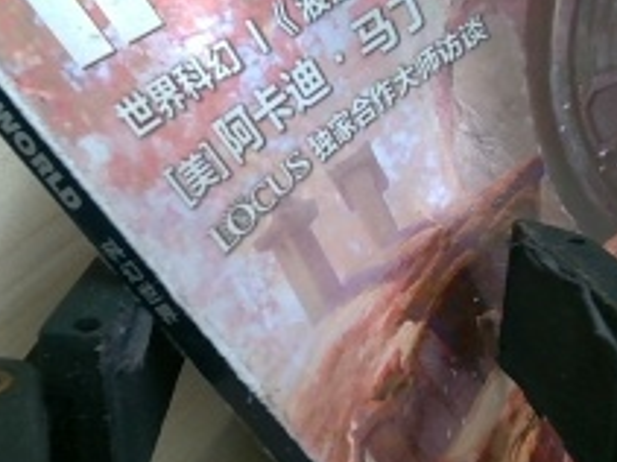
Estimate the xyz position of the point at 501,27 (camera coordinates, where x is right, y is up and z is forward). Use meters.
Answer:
(0.031, 0.033, 0.105)

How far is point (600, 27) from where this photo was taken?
0.361 feet

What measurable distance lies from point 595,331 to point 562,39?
0.06m

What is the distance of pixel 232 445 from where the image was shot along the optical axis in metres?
0.14

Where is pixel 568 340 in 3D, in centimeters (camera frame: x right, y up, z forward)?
(3.3, -1.4, 8.1)

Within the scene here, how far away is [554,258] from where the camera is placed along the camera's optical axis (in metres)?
0.09

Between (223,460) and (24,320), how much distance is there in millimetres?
52

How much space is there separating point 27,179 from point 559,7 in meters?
0.12

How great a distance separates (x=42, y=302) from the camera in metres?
0.14

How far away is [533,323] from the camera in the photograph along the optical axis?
3.56 inches

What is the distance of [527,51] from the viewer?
10.8 centimetres

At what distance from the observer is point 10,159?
0.15 meters

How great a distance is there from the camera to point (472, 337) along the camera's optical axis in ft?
0.34

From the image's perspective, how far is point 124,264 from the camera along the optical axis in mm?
77

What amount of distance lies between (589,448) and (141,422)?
5.6 cm

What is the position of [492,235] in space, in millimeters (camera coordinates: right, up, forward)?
(30, -1, 105)
